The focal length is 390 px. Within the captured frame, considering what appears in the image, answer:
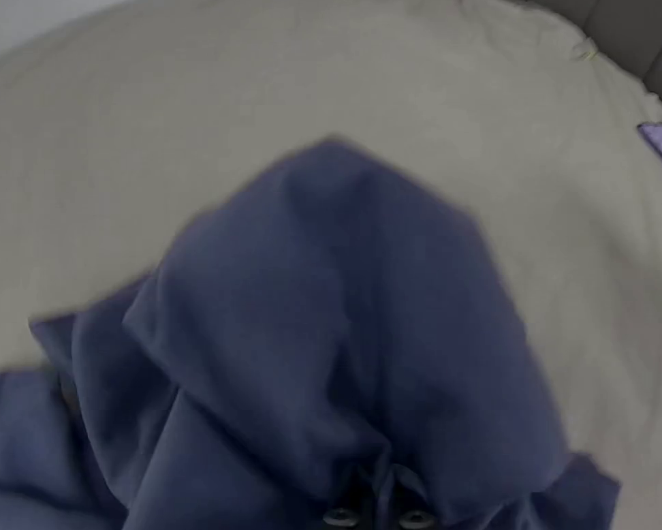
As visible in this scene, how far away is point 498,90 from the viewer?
373 mm

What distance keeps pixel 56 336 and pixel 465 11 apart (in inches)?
28.14

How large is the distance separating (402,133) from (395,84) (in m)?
0.089

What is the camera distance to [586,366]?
0.627ft

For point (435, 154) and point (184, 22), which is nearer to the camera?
point (435, 154)

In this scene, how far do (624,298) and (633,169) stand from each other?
198 mm

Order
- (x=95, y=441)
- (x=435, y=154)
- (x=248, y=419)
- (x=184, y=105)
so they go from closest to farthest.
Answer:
(x=248, y=419)
(x=95, y=441)
(x=435, y=154)
(x=184, y=105)

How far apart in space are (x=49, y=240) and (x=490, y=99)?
15.90 inches

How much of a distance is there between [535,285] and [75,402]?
0.892 ft

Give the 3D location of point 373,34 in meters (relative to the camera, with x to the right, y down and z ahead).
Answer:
(0.044, -0.296, 0.440)

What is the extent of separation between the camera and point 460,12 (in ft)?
1.817

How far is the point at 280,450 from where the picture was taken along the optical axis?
10.4 centimetres

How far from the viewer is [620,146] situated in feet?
1.130

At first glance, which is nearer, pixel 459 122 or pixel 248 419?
pixel 248 419

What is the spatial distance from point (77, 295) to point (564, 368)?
0.286 m

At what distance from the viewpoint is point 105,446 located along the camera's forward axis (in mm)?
137

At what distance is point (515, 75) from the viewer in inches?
16.05

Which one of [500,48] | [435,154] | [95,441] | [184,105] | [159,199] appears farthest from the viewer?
[500,48]

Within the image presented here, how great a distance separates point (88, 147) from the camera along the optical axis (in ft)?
0.908

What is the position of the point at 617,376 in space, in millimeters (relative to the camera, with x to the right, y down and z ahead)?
(178, 65, 188)

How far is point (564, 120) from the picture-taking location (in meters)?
0.354

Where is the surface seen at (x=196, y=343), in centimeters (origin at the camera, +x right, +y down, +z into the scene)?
(-4.2, 2.3, 11.4)
